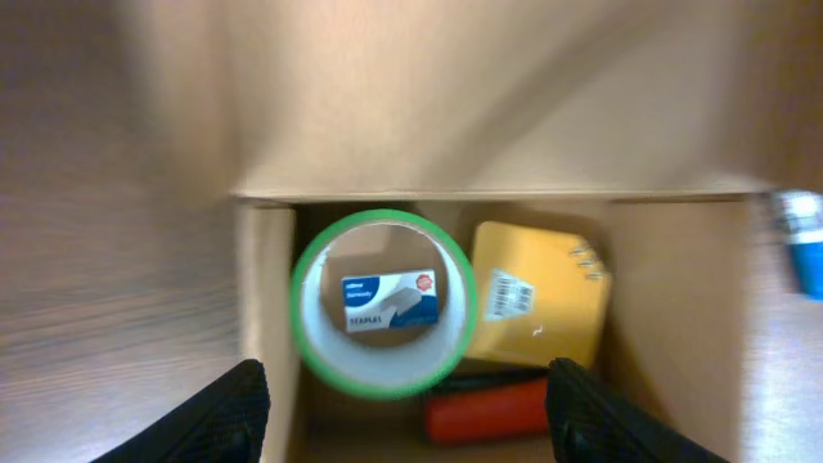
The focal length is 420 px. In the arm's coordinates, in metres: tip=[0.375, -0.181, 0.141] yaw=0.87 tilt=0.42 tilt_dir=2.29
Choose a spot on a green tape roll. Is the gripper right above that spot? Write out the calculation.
Green tape roll: pixel (392, 372)
Where the gripper would land: (394, 281)
Offset right in the picture ≈ -0.001 m
Offset up in the picture ≈ -0.041 m
Picture right, in the arm's axes = (cos(yaw), sin(yaw)) = (cos(0.87), sin(0.87)) = (0.645, 0.764)
Picture up, in the arm's axes = (-sin(yaw), cos(yaw)) = (-0.764, 0.645)
Move = offset right * picture right + offset up * picture up = -0.001 * (0.645, 0.764) + (-0.041) * (-0.764, 0.645) = (0.031, -0.027) m
Target = tip + move = (0.375, -0.181) + (0.031, -0.027) = (0.406, -0.208) m
Distance to move = sqrt(0.031^2 + (-0.027)^2) = 0.041 m
Lined up (within 0.02 m)? 0.041 >= 0.02, so no
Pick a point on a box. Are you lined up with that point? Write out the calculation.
Box: pixel (593, 117)
Where the gripper would land: (394, 281)
Offset right in the picture ≈ 0.066 m
Offset up in the picture ≈ 0.071 m
Picture right, in the arm's axes = (cos(yaw), sin(yaw)) = (cos(0.87), sin(0.87)) = (0.645, 0.764)
Picture up, in the arm's axes = (-sin(yaw), cos(yaw)) = (-0.764, 0.645)
Move = offset right * picture right + offset up * picture up = 0.066 * (0.645, 0.764) + 0.071 * (-0.764, 0.645) = (-0.012, 0.096) m
Target = tip + move = (0.375, -0.181) + (-0.012, 0.096) = (0.363, -0.085) m
Distance to move = sqrt((-0.012)^2 + 0.096^2) = 0.097 m
Lined up (within 0.02 m)? 0.097 >= 0.02, so no
